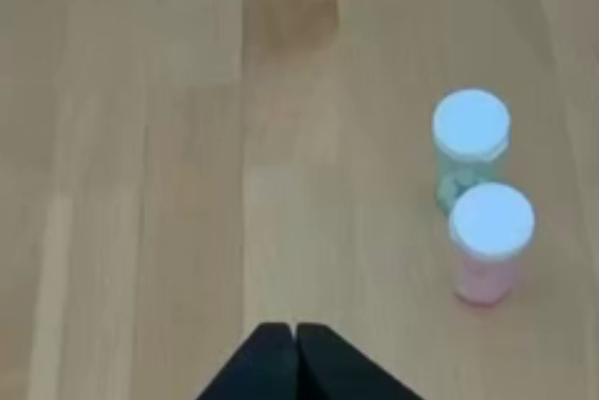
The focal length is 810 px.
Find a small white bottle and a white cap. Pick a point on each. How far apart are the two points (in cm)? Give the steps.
Small white bottle: pixel (470, 113), depth ~ 28.7 cm
White cap: pixel (492, 216), depth ~ 27.0 cm
Offset in the image plane ~ 3.7 cm
Depth offset = 28.7 - 27.0 = 1.7 cm
Total distance = sqrt(offset in the image plane**2 + depth offset**2) = sqrt(3.7**2 + 1.7**2) = 4.1 cm
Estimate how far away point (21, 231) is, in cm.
38.1
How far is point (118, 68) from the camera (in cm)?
40.7
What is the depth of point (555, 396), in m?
0.301
